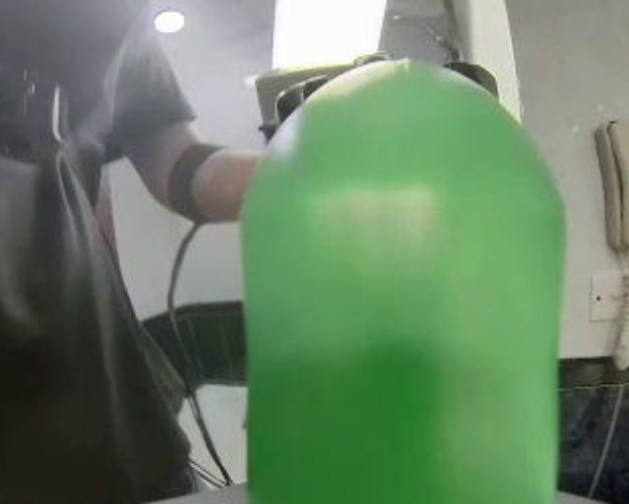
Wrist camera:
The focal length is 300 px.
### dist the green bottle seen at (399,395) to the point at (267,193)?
4.9cm

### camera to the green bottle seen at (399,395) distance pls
4.4cm

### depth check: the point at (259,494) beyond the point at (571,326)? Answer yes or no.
No

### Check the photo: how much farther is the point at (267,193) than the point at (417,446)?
2.7cm

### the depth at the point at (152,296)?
169.8cm

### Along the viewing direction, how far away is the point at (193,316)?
175.7cm

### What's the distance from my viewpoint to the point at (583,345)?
40.3cm

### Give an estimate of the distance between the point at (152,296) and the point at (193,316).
25.2cm

